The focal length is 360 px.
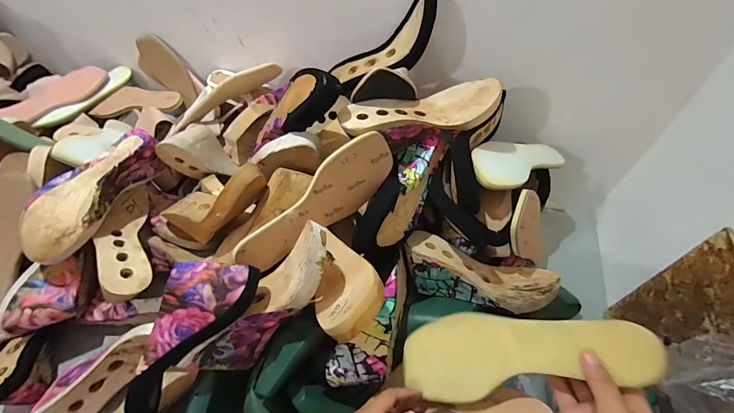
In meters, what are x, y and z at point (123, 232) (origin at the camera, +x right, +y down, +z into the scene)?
(-0.374, 0.040, 0.558)

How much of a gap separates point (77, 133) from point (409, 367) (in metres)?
0.832

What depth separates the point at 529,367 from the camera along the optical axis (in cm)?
34.2

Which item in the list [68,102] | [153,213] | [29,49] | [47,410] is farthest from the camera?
[29,49]

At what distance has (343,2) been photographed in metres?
0.600

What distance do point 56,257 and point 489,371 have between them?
0.566m

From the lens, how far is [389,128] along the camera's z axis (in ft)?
1.596

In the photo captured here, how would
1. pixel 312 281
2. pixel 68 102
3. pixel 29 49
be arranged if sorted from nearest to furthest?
pixel 312 281 → pixel 68 102 → pixel 29 49

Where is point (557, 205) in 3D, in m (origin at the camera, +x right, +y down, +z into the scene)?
(0.406, -0.002, 0.774)

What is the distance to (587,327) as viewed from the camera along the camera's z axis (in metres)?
0.315

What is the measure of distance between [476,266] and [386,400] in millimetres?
262

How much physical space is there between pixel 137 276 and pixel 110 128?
401mm

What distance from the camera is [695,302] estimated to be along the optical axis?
440 millimetres

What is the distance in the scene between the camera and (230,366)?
45.2 cm

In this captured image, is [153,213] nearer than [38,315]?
No

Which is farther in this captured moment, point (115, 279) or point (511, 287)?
point (511, 287)

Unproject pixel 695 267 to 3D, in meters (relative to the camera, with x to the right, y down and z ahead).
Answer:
(0.410, 0.076, 0.453)

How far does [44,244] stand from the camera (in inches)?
19.40

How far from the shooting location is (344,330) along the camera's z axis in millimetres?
356

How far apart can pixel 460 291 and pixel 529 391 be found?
6.09 inches

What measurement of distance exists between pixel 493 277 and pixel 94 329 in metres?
0.647

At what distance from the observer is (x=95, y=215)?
1.703 ft
